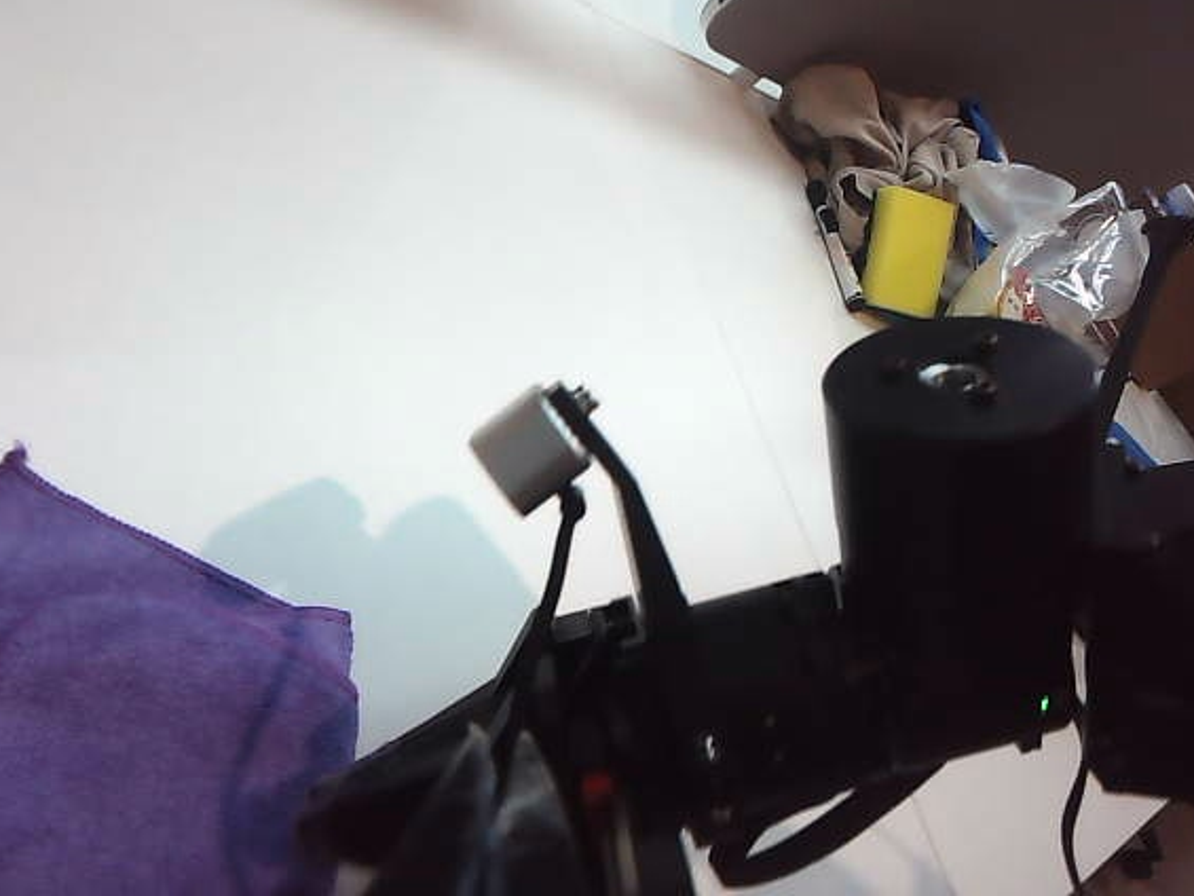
(1) Which way across the photo must the yellow sponge be dragged so that it reaches the cloth at (125,717)? Answer right or left.
Solution: left
(2) With the gripper fingers opening to 3 centimeters, is the yellow sponge too wide to fit between them? Reply YES or NO.
Solution: YES.
(3) which way does the yellow sponge move in the image to get to the cloth at (125,717), up or down?
Solution: down
(4) Along the camera's depth axis, is the cloth at (125,717) closer or farther than the yellow sponge?
Solution: closer
